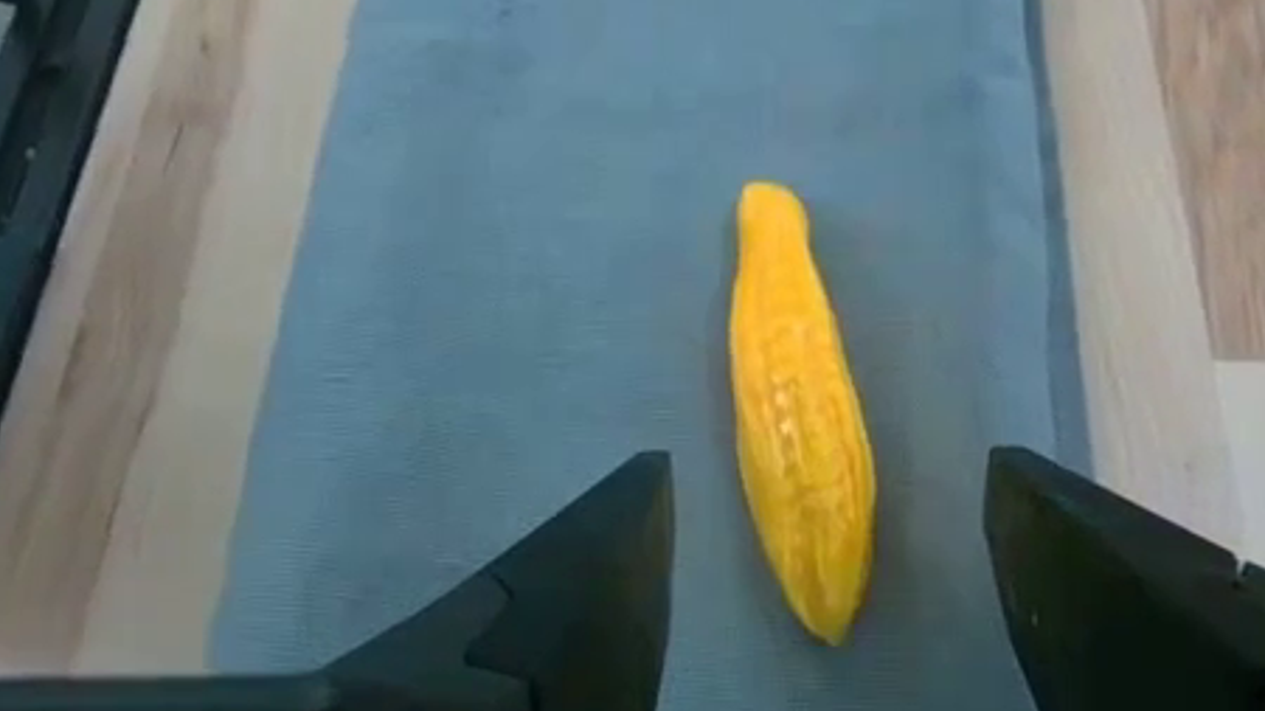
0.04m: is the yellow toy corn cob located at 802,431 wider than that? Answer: No
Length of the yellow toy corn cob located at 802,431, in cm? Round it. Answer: 7cm
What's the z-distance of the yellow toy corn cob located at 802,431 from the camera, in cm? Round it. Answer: 12cm
